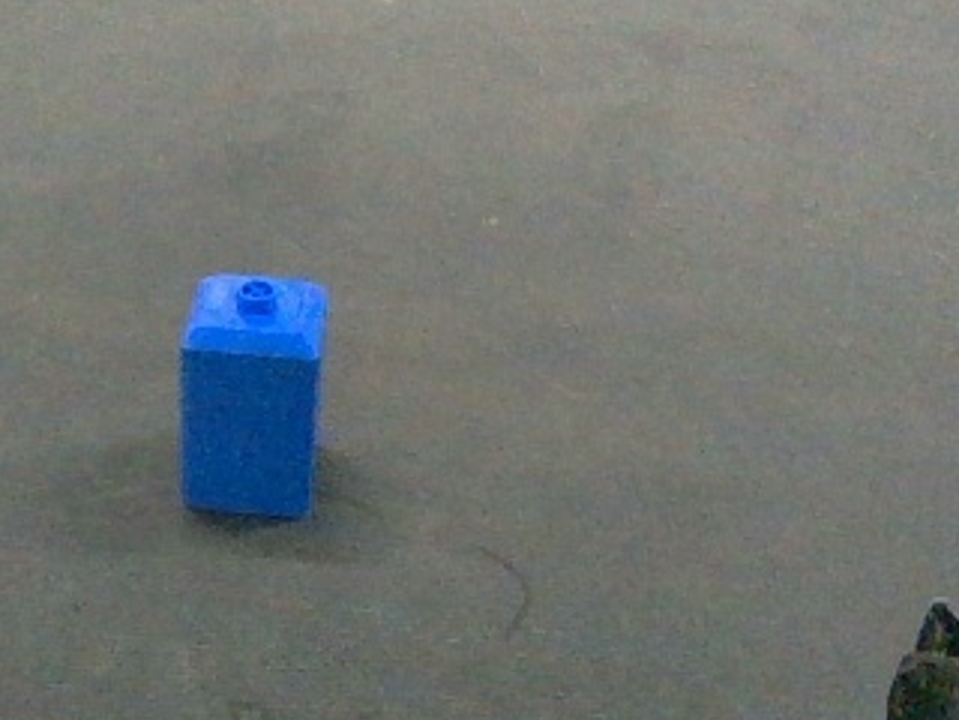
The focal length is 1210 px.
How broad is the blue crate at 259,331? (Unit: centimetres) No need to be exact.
Somewhere near 5 cm.
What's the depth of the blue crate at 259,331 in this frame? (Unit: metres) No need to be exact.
About 0.39 m from the camera.
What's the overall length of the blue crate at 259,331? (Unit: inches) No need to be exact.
Roughly 3 in at its longest.
